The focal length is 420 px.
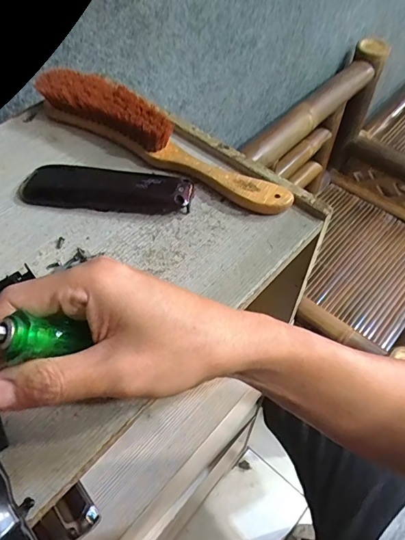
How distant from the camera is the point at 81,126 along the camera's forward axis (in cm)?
40.4

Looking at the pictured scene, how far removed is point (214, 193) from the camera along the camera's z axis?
361 mm

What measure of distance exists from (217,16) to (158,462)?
0.602 metres

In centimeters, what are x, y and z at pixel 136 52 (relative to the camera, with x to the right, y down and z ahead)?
(-8.3, -27.3, 52.8)

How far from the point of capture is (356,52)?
0.924 metres

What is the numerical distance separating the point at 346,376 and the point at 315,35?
0.765 metres

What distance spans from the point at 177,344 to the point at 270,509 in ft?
3.250

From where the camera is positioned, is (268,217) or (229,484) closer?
(268,217)

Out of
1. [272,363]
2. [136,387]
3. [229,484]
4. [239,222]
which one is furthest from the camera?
[229,484]

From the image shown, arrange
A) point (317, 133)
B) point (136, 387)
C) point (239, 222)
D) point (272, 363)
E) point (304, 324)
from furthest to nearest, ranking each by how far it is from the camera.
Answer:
1. point (317, 133)
2. point (304, 324)
3. point (239, 222)
4. point (272, 363)
5. point (136, 387)

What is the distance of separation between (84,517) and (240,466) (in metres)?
0.710

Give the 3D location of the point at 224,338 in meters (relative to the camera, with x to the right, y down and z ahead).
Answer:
(0.012, 0.037, 0.228)

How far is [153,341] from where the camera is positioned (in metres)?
0.213

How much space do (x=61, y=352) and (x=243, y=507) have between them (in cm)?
98.5

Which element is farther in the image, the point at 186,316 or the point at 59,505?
the point at 59,505

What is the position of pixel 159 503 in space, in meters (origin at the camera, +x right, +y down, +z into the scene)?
(-0.073, 0.397, 0.713)

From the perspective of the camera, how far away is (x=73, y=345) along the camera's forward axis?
0.720 ft

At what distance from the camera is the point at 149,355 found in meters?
0.212

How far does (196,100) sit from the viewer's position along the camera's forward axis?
0.671 meters

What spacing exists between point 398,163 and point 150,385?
1.108m

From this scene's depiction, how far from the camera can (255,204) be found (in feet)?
1.114

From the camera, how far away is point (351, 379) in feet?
0.905

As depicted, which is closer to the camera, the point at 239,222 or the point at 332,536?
the point at 239,222
